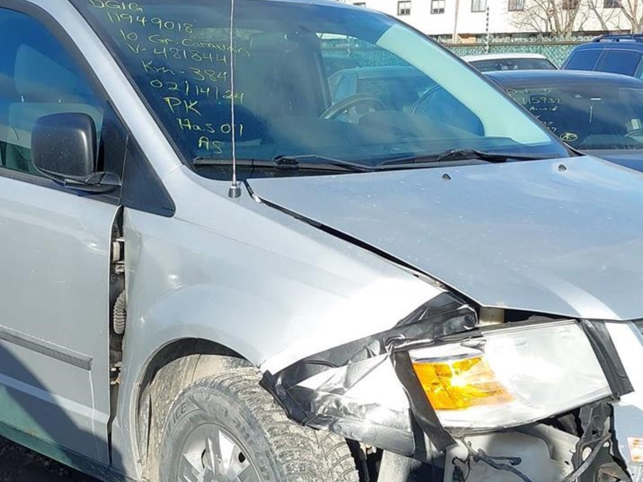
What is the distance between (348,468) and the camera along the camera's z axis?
289 cm

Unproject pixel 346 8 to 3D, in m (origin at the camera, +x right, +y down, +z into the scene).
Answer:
(0.10, -0.96, 4.56)

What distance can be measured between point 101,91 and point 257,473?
1389 millimetres

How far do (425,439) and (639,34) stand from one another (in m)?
15.8

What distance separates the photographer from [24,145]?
148 inches

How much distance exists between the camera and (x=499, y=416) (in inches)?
105

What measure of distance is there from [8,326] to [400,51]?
1894 millimetres

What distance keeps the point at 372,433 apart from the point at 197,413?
610 mm

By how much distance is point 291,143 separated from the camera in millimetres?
3575

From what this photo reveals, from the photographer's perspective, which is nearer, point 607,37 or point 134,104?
point 134,104

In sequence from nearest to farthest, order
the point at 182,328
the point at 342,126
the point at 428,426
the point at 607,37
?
the point at 428,426
the point at 182,328
the point at 342,126
the point at 607,37

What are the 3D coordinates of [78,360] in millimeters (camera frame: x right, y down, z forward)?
(-803, 395, 3507)

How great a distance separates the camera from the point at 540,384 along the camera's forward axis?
2690mm

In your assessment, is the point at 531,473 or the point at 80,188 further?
the point at 80,188

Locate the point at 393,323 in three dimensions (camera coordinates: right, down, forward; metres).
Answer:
(0.18, 0.21, 2.72)

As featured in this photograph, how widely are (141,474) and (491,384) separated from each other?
1.32 m

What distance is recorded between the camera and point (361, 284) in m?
2.79

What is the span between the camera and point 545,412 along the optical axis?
8.74 ft

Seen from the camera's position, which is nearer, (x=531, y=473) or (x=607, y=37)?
(x=531, y=473)

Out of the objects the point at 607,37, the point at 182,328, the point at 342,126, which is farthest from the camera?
the point at 607,37

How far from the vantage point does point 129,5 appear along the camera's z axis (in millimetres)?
3894

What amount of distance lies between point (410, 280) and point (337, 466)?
0.55 metres

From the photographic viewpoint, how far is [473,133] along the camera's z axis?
4054 millimetres
